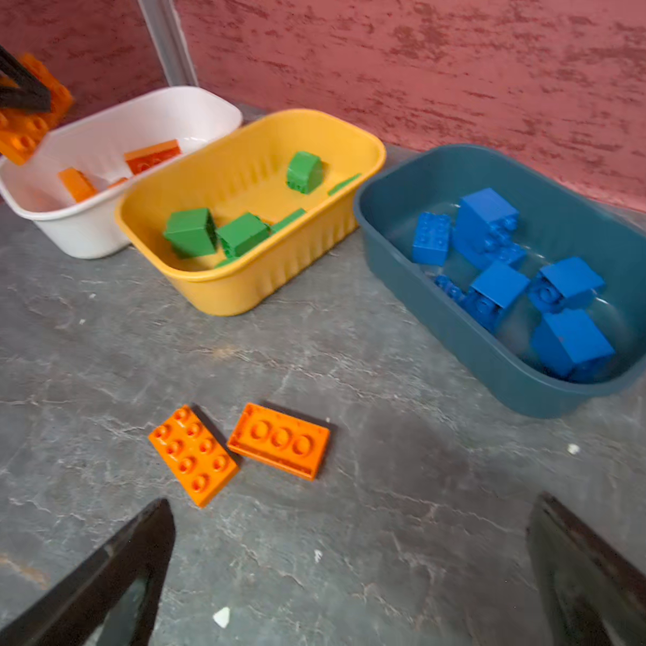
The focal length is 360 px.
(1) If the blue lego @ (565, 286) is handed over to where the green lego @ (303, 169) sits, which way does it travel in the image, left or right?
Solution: left
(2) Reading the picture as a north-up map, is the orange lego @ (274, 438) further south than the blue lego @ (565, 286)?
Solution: yes
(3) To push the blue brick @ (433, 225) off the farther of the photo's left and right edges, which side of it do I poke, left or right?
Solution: right
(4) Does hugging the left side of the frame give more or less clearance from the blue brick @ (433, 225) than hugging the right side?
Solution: more
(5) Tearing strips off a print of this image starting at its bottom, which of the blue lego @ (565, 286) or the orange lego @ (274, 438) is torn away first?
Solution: the orange lego
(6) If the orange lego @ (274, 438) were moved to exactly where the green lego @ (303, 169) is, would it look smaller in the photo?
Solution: yes
